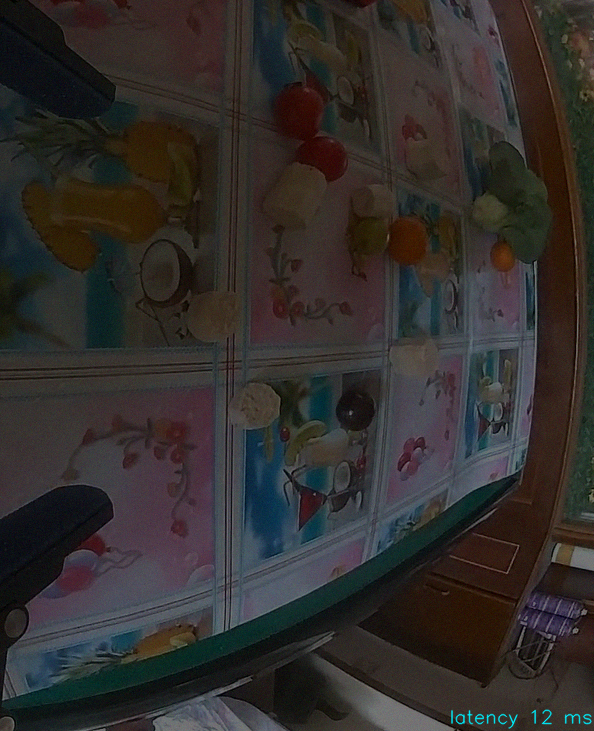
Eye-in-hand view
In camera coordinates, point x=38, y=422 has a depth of 16.6 centimeters.
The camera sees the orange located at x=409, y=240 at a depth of 30.5 centimeters.
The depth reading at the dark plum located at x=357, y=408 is 29.1 centimeters.
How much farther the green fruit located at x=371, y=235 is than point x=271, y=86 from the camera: 4.7 centimeters.
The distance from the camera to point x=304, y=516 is 29.4 centimeters.
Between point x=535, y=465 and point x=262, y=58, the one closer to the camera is point x=262, y=58.
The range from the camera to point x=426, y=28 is 37.3 centimeters.
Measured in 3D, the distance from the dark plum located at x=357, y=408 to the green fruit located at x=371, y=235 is 11.5 centimeters.
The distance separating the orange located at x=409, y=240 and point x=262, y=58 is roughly 16.4 centimeters.
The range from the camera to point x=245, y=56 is 21.8 centimeters.
